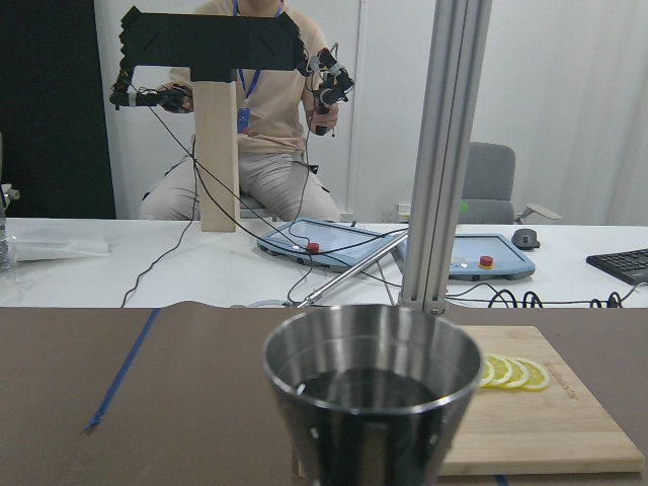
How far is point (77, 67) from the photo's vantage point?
86.17 inches

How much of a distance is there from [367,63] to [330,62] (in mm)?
1334

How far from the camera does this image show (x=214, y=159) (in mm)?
1232

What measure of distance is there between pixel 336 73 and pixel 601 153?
6.269 feet

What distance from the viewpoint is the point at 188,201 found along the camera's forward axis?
4.737 feet

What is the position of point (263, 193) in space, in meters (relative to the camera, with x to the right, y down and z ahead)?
(-0.209, -0.178, 1.614)

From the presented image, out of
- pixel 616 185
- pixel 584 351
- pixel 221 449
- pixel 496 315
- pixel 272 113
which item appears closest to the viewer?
pixel 221 449

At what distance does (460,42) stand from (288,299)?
1.894 feet

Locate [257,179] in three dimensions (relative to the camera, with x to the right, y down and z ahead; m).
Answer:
(-0.232, -0.229, 1.630)

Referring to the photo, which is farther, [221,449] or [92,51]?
[92,51]

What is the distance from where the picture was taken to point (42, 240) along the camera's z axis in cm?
106.6

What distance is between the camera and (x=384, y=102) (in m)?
2.51

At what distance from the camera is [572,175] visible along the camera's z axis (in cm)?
270.1

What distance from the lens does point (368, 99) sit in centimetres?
250.1

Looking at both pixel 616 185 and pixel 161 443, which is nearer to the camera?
pixel 161 443

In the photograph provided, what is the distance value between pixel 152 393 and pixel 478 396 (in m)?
0.36

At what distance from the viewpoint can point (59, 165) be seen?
233.0cm

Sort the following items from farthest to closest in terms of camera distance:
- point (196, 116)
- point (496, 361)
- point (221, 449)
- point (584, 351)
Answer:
point (196, 116) → point (584, 351) → point (496, 361) → point (221, 449)

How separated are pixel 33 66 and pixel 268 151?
1.35 metres

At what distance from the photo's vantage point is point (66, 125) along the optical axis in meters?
2.27

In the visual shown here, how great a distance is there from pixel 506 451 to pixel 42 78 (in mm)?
2487

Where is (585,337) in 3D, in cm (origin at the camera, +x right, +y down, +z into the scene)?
(37.1, 13.1, 66.8)

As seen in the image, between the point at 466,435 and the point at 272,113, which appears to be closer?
the point at 466,435
